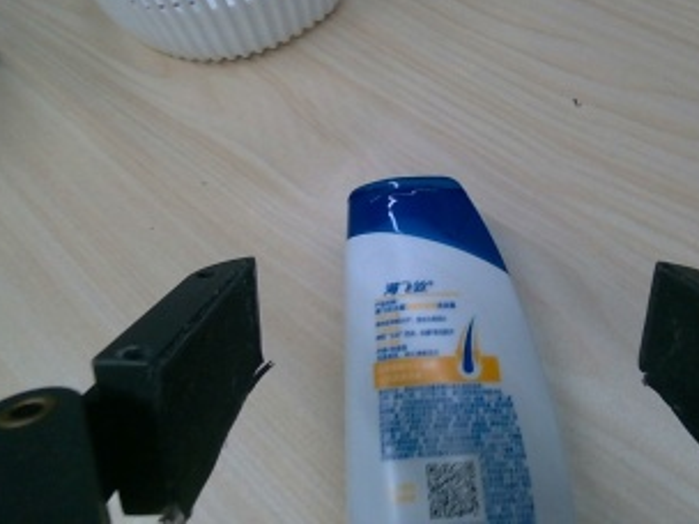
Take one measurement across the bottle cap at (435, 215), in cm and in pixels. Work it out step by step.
Actual size ≈ 4.6 cm
Opposite edges: (350, 197), (483, 225)
Size in pixels = √((483 − 350)² + (225 − 197)²) = 136 px
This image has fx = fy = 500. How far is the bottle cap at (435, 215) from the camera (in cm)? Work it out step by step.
Distance = focal length × actual size ÷ size in pixels = 500 × 4.6 ÷ 136 = 16.9 cm
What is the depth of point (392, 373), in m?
0.137
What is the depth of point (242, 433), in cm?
16.7
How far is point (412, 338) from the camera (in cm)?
14.1
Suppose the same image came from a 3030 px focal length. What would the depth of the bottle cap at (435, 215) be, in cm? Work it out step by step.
Distance = focal length × actual size ÷ size in pixels = 3030 × 4.6 ÷ 136 = 102.5 cm
